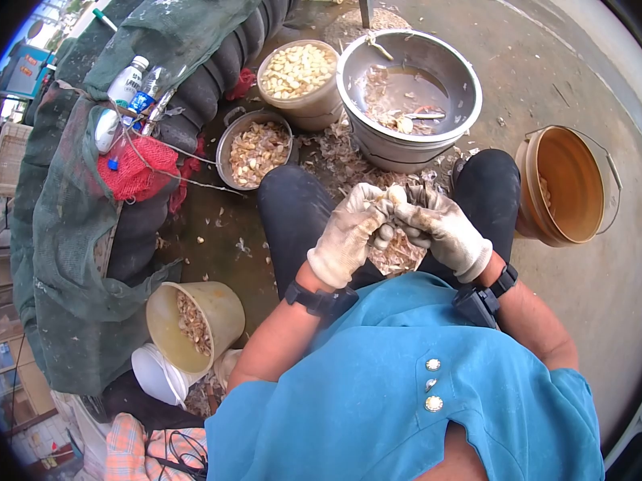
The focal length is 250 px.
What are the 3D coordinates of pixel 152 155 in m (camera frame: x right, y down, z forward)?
(-0.328, -0.165, 0.375)

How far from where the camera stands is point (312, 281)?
30.8 centimetres

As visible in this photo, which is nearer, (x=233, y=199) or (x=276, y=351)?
(x=276, y=351)

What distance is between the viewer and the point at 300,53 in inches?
23.93

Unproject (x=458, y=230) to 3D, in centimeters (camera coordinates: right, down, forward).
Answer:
(16.0, -1.2, 25.5)

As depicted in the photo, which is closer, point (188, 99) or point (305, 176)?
point (305, 176)

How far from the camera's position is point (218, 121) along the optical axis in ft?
3.12

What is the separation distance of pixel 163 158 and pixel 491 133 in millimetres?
1042

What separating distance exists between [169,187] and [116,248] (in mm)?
269

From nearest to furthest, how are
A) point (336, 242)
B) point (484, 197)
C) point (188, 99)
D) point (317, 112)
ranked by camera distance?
point (336, 242), point (484, 197), point (188, 99), point (317, 112)

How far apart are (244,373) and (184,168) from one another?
87.2 cm

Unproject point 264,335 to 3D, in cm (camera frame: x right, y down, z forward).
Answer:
(-7.6, 12.6, 30.7)

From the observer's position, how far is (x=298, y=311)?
305mm

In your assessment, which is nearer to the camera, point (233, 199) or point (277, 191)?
point (277, 191)

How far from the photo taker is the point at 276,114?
715mm

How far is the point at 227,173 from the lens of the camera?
0.79 metres

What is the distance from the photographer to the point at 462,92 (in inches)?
16.71

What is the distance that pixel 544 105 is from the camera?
2.073ft

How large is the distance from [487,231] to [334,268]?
0.26m

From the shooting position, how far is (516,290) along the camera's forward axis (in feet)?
0.77

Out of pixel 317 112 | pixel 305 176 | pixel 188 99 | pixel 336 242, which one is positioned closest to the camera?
pixel 336 242

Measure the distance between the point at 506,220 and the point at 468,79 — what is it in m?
0.33

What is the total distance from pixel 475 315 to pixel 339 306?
0.19 m
